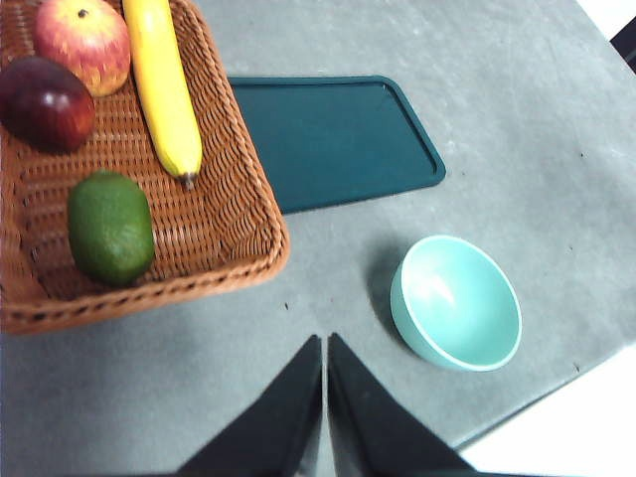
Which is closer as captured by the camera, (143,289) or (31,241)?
(143,289)

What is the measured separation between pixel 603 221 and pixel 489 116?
0.695ft

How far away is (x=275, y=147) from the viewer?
45.2 cm

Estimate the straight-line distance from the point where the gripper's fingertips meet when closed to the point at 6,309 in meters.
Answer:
0.213

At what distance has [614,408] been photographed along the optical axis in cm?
47.0

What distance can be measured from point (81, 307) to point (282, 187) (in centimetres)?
21.5

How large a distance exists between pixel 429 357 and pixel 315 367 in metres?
0.285

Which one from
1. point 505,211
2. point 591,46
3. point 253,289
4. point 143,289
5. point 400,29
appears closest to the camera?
point 143,289

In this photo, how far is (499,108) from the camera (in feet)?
2.142

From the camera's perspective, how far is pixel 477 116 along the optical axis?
62.1 cm

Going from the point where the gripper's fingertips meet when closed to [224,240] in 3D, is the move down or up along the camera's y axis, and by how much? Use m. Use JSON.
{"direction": "up", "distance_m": 0.028}

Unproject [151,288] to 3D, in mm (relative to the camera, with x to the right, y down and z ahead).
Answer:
(-109, 31, 284)

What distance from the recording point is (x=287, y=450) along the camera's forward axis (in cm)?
7.2

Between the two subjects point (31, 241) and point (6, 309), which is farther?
point (31, 241)

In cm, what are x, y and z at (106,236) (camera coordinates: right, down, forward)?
(-13.8, -0.2, 28.7)

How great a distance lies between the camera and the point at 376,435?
0.075 m

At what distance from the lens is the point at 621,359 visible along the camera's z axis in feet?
1.671

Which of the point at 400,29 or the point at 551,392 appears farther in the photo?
the point at 400,29

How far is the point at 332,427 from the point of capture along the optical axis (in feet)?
0.383

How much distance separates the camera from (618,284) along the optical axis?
56.9cm

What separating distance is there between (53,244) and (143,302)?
0.317 feet

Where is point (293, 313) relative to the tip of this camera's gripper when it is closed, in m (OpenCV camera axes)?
(-0.027, 0.032, 0.250)

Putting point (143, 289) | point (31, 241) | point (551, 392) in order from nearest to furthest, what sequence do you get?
point (143, 289) → point (31, 241) → point (551, 392)

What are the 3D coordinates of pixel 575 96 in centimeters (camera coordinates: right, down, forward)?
(42.3, -24.1, 76.7)

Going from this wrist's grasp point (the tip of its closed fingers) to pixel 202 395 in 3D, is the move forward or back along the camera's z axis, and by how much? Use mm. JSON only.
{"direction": "forward", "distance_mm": 193}

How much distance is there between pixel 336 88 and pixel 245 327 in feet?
1.027

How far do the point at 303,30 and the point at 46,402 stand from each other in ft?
1.580
